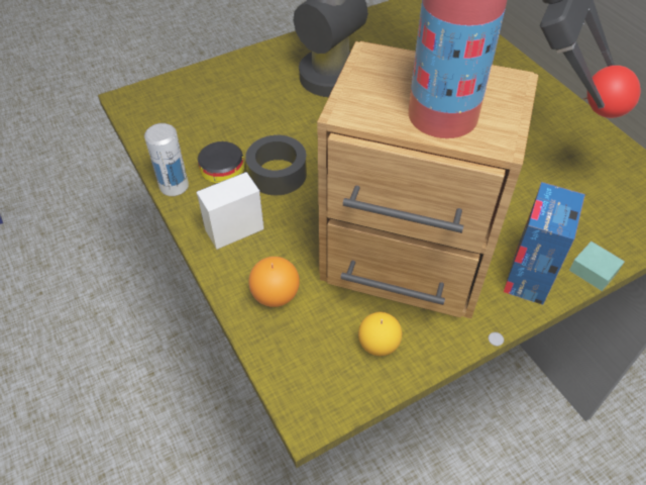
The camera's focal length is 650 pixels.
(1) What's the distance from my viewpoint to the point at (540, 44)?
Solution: 1.40 m.
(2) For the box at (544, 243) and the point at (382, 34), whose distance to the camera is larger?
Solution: The point at (382, 34).
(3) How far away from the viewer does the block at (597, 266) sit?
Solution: 1.05 m.
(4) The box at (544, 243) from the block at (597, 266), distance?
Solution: 0.17 m.
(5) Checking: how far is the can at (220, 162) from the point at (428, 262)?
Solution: 0.47 m.
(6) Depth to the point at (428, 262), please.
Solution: 0.93 m.
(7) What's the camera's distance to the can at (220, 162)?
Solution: 1.20 m.
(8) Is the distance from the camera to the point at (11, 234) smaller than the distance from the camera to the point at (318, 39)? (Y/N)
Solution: N.
